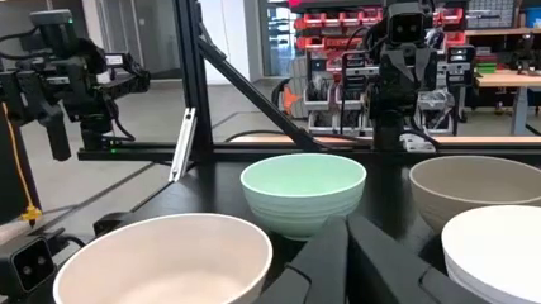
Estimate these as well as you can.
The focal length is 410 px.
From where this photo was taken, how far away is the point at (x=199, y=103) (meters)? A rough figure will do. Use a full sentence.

Looking through the camera, the point at (x=199, y=103) is about 0.79 meters away.

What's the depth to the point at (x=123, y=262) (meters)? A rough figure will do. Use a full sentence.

The distance between the lens and the point at (x=123, y=262) is 0.40 meters.

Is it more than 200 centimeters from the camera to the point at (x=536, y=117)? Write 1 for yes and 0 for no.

1

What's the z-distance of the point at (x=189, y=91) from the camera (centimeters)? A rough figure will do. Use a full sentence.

Measured from the camera, the point at (x=189, y=91) is 79 centimeters away.

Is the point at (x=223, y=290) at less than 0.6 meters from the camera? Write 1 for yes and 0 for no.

1

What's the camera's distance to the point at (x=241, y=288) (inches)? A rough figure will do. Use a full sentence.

Looking through the camera, the point at (x=241, y=288) is about 15 inches away.

